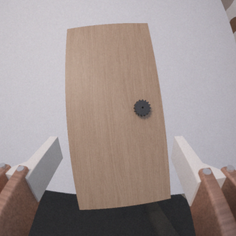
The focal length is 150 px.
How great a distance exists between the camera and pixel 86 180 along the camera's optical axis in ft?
1.304

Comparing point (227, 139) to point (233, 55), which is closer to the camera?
point (227, 139)

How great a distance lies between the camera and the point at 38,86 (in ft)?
1.383

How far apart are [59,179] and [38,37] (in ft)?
1.523

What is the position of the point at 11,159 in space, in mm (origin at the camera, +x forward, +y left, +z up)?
(397, 338, -128)

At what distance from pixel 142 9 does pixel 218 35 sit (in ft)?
1.039

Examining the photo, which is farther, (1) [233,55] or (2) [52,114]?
(1) [233,55]

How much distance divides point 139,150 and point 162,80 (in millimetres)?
215

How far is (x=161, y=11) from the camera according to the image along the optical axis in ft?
1.519

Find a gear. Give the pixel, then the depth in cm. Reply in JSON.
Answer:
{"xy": [144, 108], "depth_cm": 40.4}

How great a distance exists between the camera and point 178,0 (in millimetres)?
474

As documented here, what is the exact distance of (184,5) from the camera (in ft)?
1.549

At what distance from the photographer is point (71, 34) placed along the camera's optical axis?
0.439m

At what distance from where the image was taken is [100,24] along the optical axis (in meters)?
0.448

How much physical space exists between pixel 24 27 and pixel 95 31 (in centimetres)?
28.9

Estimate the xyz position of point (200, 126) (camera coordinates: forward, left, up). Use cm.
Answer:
(42.5, -25.2, -2.5)

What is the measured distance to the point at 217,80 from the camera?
0.442 metres
